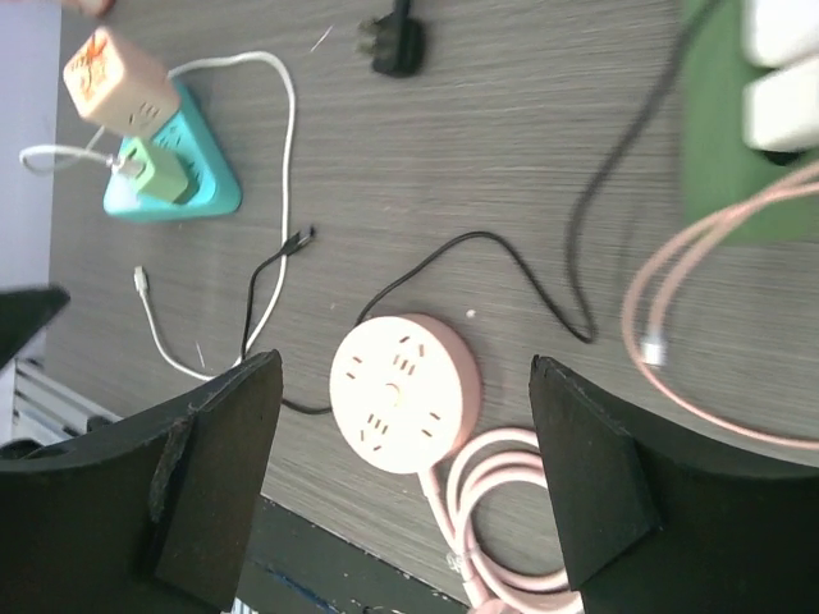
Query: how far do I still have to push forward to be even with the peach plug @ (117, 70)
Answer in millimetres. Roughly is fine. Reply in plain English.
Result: About 292 millimetres.
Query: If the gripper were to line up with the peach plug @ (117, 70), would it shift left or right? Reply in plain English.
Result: Left, judging by the image.
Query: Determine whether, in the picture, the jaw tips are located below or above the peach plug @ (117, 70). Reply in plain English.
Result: In the picture, the jaw tips are below the peach plug @ (117, 70).
